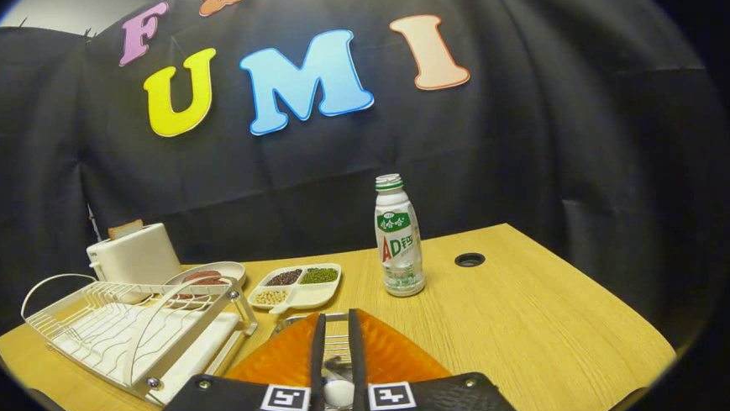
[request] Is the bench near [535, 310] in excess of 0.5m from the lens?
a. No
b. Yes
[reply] a
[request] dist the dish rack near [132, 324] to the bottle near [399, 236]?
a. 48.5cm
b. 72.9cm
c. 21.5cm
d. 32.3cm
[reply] a
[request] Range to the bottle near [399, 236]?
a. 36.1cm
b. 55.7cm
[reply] a
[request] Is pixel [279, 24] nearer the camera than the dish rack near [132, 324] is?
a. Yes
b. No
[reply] b
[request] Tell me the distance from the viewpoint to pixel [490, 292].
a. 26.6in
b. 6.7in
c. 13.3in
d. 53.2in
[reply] c
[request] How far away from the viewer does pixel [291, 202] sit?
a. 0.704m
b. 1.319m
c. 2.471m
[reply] a
